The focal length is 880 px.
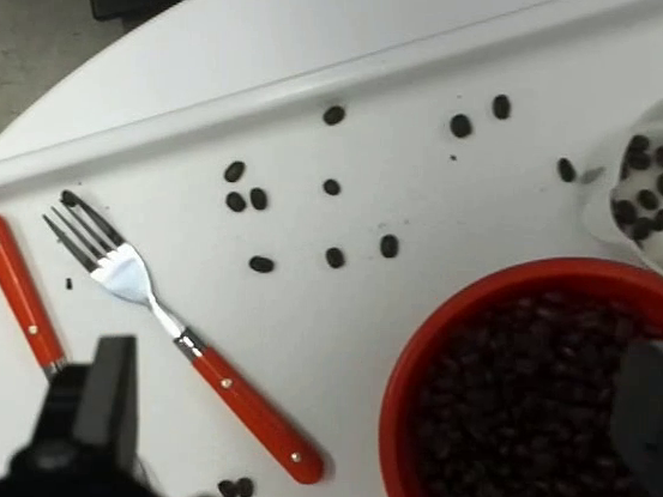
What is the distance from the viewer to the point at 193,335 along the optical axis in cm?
45.0

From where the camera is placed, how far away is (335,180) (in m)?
0.450

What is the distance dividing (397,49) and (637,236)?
144mm

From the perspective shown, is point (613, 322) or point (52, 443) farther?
point (613, 322)

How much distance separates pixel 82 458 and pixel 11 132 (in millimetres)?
381

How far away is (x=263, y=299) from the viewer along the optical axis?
0.454 metres

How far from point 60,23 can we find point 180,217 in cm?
83.3

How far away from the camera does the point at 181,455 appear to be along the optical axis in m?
0.457

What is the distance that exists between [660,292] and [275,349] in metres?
0.180

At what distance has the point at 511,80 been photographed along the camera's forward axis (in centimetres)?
45.0

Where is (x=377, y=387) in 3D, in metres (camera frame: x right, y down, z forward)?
(0.022, 0.071, 0.454)

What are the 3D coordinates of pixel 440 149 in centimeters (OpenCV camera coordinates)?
(5.3, -4.9, 45.1)

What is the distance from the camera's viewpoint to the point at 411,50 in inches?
16.80

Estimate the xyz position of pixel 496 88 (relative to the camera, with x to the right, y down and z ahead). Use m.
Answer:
(0.080, -0.079, 0.451)

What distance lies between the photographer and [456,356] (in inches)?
16.74

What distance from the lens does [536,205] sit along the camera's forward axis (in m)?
0.450

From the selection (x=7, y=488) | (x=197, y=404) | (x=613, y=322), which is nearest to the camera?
(x=7, y=488)

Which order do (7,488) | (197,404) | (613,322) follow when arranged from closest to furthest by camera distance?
(7,488)
(613,322)
(197,404)

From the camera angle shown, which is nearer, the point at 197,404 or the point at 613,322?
the point at 613,322

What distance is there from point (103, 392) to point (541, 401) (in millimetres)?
336

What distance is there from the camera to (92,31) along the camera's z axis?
1174 millimetres

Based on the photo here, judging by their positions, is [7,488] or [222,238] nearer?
[7,488]

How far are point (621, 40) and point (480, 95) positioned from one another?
0.227ft
